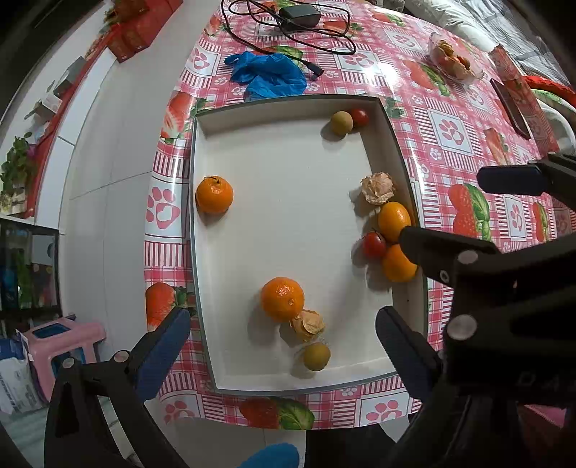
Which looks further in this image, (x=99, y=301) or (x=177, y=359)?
(x=99, y=301)

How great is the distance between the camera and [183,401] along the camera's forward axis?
195 mm

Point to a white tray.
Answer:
(202, 252)

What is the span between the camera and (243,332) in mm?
209

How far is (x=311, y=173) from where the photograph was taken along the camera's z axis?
0.722ft

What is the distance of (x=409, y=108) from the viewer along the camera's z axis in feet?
0.74

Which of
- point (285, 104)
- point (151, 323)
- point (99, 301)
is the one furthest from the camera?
point (99, 301)

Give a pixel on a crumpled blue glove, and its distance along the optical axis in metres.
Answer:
(268, 73), 0.228 metres

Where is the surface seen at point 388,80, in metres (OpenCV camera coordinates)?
(0.155, -0.243, 0.231)

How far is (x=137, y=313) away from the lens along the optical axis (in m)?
0.80

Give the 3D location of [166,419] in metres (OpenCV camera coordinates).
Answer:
(-0.134, 0.201, 0.169)

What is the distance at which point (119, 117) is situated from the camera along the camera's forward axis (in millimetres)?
918

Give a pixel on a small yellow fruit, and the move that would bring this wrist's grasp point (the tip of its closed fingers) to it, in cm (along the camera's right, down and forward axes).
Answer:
(316, 356), offset (3.0, 6.5, 5.0)

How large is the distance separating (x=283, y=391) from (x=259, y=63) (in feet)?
1.24

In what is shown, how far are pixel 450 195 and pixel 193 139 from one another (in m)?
0.30

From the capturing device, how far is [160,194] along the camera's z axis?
0.680ft

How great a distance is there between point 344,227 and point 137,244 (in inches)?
37.07

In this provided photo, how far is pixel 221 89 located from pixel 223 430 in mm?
1131

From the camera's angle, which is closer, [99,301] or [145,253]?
[145,253]

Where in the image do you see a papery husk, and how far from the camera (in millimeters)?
(308, 325), 181 millimeters

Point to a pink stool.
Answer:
(61, 338)

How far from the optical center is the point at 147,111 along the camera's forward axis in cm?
91.7
